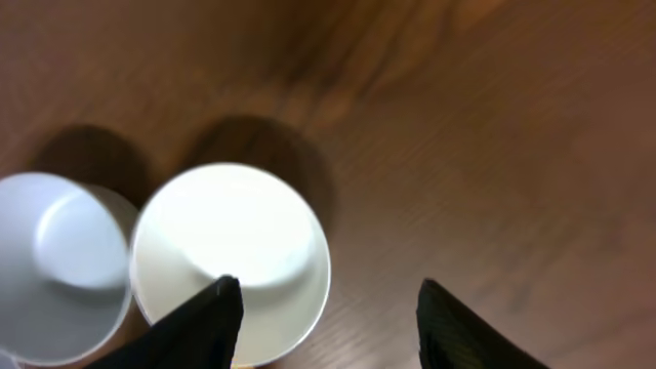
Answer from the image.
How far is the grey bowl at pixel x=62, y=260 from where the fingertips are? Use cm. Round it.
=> 26 centimetres
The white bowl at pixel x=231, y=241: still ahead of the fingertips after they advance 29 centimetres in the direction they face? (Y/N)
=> N
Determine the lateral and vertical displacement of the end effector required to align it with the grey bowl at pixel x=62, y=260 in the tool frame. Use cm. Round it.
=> Left by 20 centimetres; down by 9 centimetres
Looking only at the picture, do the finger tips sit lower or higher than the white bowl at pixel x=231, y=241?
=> Lower
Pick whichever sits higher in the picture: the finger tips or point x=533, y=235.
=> Point x=533, y=235
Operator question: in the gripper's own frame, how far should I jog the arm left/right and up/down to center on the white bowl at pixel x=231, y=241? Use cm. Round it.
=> Left by 7 centimetres; down by 7 centimetres
